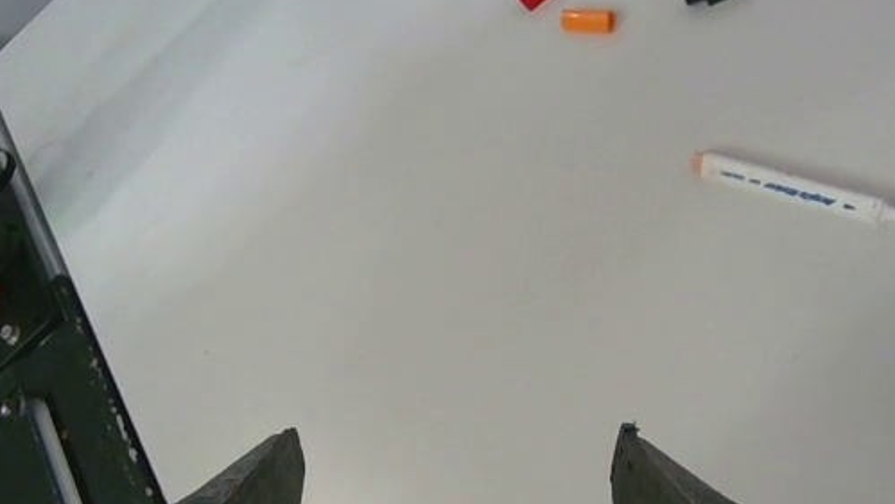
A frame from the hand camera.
<question>Cropping away the half of the image with the orange cap located at 583,18, which half would be kept, left or right?</question>
<answer>Left</answer>
<question>To move the orange cap located at 583,18 off the picture by the shortest route, should it be slid left or right?</question>
<answer>Right</answer>
